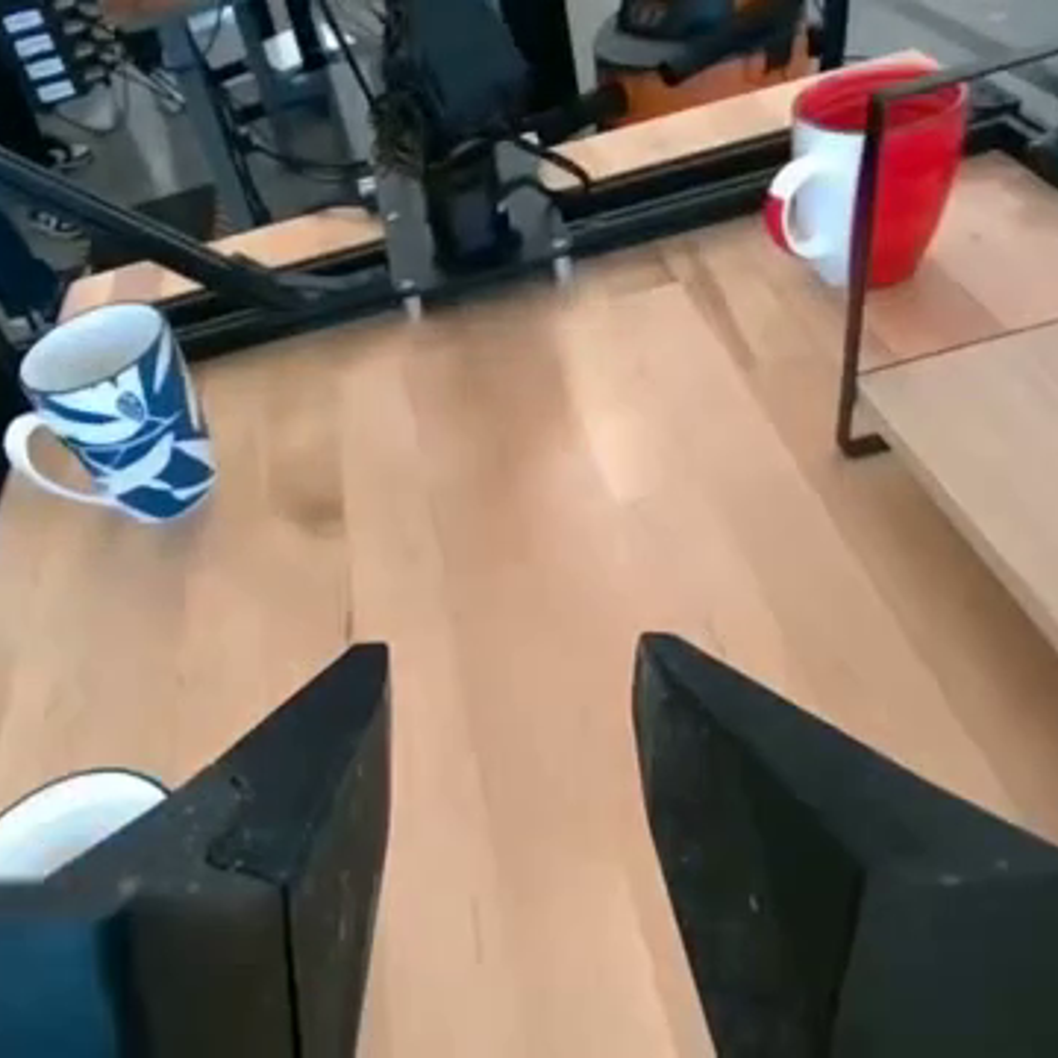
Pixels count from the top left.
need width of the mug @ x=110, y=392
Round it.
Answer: Best guess: 10 centimetres.
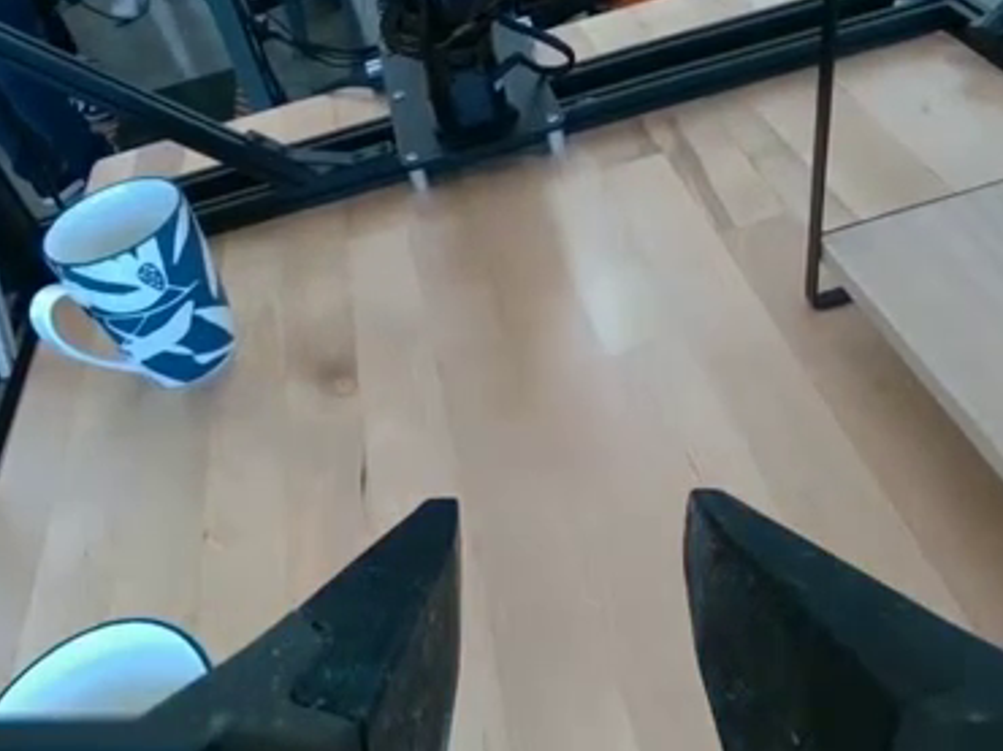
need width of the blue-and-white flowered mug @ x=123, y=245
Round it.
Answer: Best guess: 10 centimetres.
